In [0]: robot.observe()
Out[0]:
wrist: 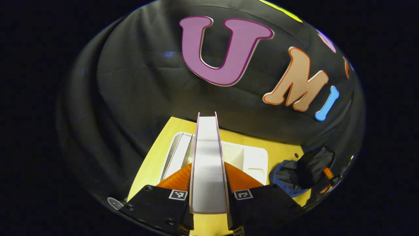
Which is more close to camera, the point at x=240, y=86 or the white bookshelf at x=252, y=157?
the white bookshelf at x=252, y=157
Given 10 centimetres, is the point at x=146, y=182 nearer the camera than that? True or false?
false
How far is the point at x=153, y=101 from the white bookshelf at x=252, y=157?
about 48.1 centimetres
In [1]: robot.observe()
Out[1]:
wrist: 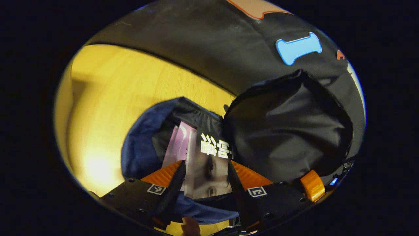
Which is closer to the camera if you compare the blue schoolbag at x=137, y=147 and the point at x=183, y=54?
the blue schoolbag at x=137, y=147
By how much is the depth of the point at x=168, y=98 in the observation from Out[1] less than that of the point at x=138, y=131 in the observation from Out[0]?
22.2 centimetres
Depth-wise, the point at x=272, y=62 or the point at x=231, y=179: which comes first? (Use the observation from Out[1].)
the point at x=231, y=179
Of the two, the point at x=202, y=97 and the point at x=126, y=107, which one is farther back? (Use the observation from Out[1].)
the point at x=202, y=97
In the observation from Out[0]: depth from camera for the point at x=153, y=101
about 43.2 centimetres
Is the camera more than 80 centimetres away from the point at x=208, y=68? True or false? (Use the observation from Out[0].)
false
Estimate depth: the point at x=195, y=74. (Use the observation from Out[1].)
about 35.5 centimetres
